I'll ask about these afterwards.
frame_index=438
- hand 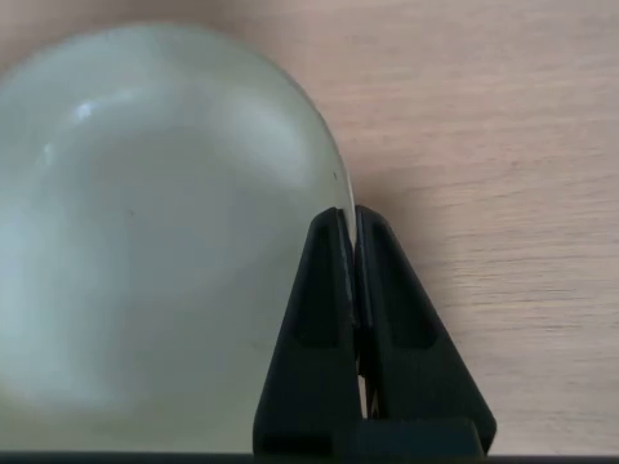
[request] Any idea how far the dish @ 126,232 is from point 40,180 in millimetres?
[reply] Approximately 40 mm.
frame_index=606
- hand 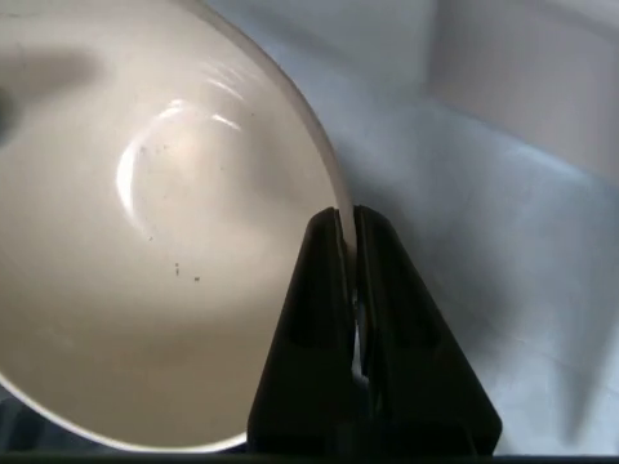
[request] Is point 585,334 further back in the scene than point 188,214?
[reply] Yep.
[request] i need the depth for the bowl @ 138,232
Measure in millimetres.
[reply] Approximately 180 mm.
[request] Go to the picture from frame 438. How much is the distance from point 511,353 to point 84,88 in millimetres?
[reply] Approximately 187 mm.
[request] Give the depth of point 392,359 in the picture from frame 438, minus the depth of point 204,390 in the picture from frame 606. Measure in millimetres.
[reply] -81 mm.
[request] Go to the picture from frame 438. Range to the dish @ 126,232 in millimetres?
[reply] Approximately 170 mm.
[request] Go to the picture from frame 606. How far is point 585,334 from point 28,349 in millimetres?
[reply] Approximately 693 mm.
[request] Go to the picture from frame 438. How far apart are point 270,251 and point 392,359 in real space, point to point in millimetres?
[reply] Approximately 90 mm.
